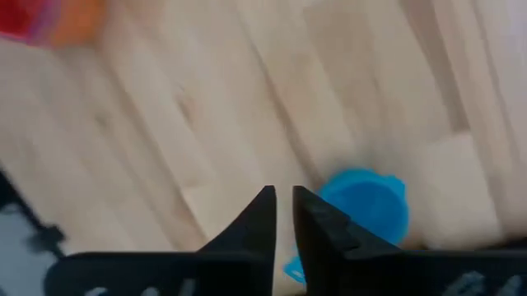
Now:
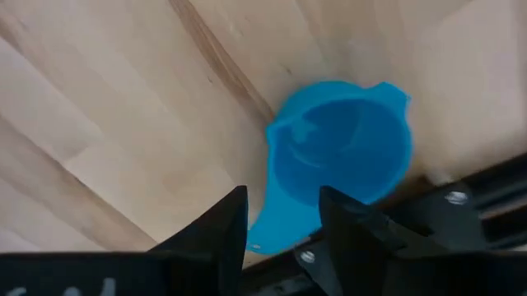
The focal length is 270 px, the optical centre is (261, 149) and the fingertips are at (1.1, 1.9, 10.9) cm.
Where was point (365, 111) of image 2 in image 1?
[382, 190]
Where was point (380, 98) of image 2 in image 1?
[389, 183]
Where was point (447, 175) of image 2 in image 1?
[438, 244]
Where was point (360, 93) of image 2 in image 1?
[379, 179]
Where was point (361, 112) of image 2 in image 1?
[379, 190]
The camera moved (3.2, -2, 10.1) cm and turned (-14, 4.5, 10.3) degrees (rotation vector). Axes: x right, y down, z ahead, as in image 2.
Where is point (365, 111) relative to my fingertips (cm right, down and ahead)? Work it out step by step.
In image 1: (382, 190)
Lens distortion: small
With the camera's turn undone = (382, 190) rotated by (14, -4.5, -10.3) degrees = (357, 104)
Shift in x = 357 - 365 = -8 px, too small to triangulate
Estimated depth ~ 15.0 cm
Right of the camera = (x - centre x) * depth / focal length = (365 - 261) * 15.0 / 270 = 5.8 cm
Down from the camera = (y - centre y) * depth / focal length = (111 - 149) * 15.0 / 270 = -2.1 cm
From the fingertips = (right, down, depth) - fingertips = (5.8, -2.1, 15.0) - (1.1, 1.9, 10.9) = (4.7, -4.0, 4.1) cm
Would closing now pinch that exact spot? no
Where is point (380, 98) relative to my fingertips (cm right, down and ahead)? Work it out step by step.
In image 1: (389, 183)
Lens distortion: small, but the parallax is too slight for a reliable depth
Estimated depth ~ 12.0 cm
Right of the camera = (x - centre x) * depth / focal length = (380 - 261) * 12.0 / 270 = 5.3 cm
Down from the camera = (y - centre y) * depth / focal length = (98 - 149) * 12.0 / 270 = -2.3 cm
From the fingertips = (right, down, depth) - fingertips = (5.3, -2.3, 12.0) - (1.1, 1.9, 10.9) = (4.2, -4.2, 1.1) cm
Would closing now pinch that exact spot? no
